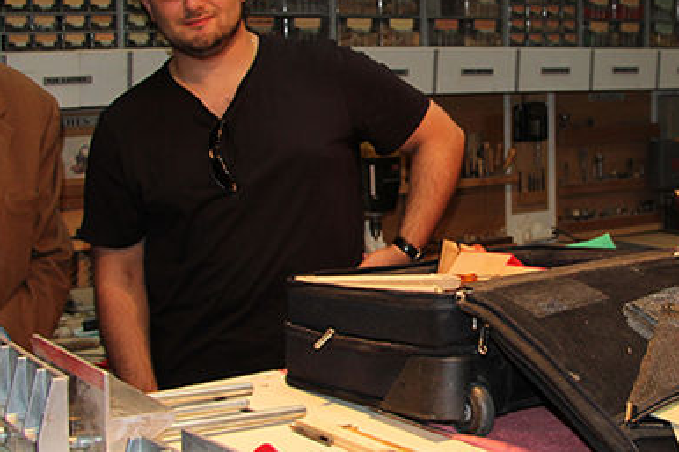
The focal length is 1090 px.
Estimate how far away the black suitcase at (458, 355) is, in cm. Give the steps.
Endpoints: (288, 298), (611, 252)
Real span ≈ 39.6 cm
Span in the image = √((611 - 288)² + (298 - 252)²) = 326 px
Distance = focal length × real span / span in the image = 1090 × 39.6 / 326 = 132.4 cm
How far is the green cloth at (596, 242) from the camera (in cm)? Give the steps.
Endpoints: (569, 244), (616, 244)
Real span ≈ 7.0 cm
Span in the image = 616 - 569 = 47 px
Distance = focal length × real span / span in the image = 1090 × 7.0 / 47 = 162.3 cm
